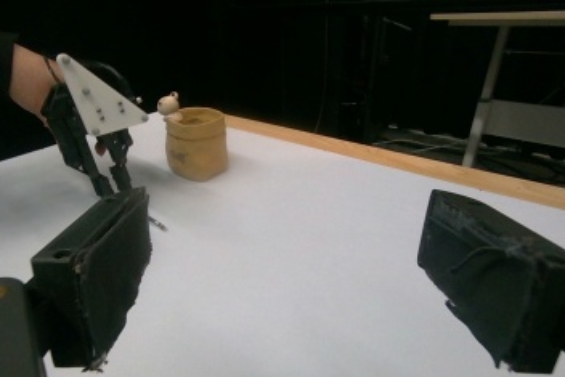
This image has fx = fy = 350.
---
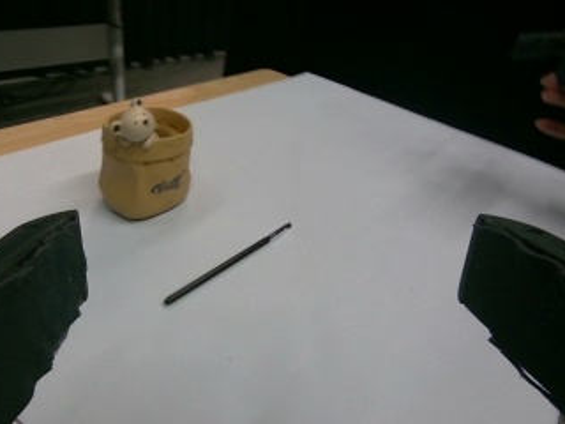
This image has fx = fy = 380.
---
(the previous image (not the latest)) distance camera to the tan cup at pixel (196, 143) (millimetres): 423
